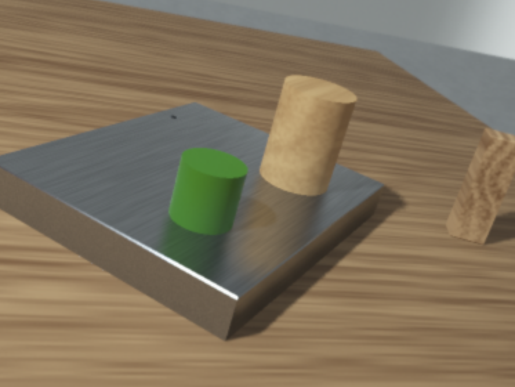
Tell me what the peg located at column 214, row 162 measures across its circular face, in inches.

1.0

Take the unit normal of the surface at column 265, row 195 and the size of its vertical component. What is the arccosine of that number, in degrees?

0

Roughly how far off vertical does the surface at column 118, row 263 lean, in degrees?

0

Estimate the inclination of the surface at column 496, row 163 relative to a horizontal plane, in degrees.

90

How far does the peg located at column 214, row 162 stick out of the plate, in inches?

1.0

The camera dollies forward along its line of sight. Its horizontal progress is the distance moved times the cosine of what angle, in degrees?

24

